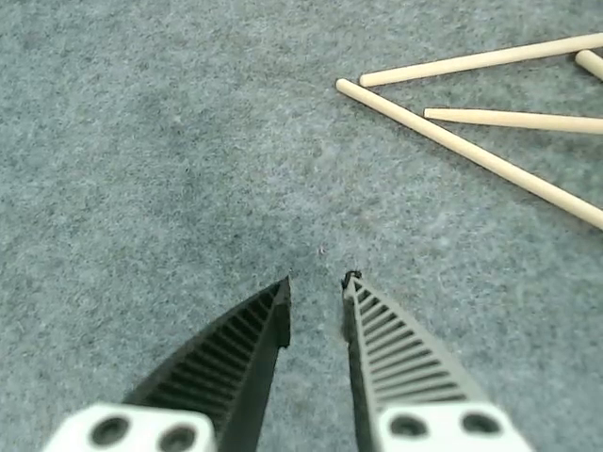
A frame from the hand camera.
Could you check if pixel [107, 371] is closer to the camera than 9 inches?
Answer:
Yes
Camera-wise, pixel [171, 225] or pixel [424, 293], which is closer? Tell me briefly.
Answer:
Should be pixel [424, 293].
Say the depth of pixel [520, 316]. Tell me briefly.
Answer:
About 5.8 inches.
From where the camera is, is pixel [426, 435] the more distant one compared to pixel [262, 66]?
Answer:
No
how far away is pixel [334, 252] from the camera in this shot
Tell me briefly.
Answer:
Roughly 6.7 inches.
